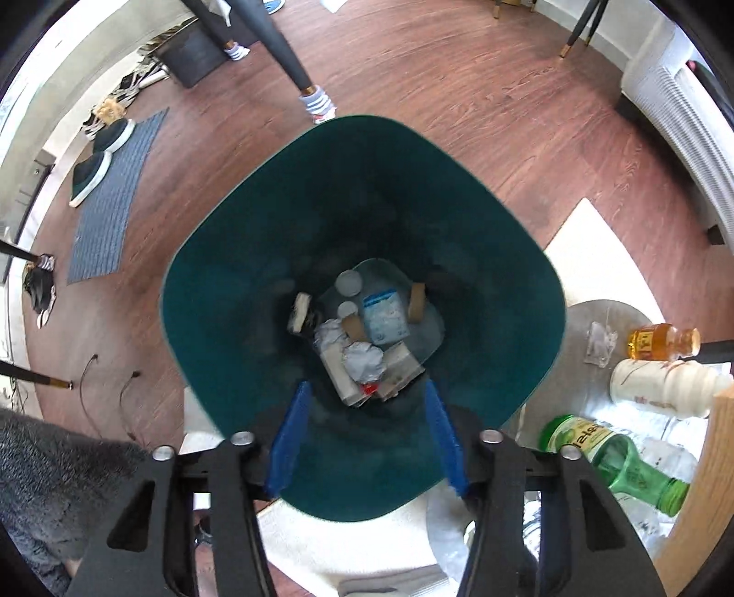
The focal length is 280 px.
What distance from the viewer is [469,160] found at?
45.2 centimetres

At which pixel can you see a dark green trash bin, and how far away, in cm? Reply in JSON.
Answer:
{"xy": [220, 294], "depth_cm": 22.8}

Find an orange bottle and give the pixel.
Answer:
(661, 342)

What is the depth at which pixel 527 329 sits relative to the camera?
0.17 metres

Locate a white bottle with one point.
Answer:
(661, 388)

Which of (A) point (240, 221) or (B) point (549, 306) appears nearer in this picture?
(B) point (549, 306)

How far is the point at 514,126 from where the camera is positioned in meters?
0.46

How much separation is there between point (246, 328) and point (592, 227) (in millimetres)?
624

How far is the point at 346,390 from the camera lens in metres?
0.36

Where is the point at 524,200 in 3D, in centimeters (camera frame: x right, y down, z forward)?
(29.3, -20.1, 43.5)

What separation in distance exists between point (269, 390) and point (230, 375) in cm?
4.8

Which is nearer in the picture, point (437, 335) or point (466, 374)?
point (466, 374)

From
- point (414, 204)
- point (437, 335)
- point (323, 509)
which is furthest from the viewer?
point (437, 335)

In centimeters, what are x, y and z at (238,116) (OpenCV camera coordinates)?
(-31.2, -47.1, 51.6)

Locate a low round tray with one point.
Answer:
(610, 317)

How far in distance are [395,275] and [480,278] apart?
0.680ft

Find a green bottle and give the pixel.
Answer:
(615, 464)

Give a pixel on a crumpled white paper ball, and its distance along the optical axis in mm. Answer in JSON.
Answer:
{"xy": [364, 363], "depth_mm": 340}

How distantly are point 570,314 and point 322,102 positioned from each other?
55.2cm

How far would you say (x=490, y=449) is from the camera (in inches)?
2.72

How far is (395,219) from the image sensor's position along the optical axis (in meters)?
0.30

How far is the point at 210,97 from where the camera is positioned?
0.54 metres

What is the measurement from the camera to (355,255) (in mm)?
416
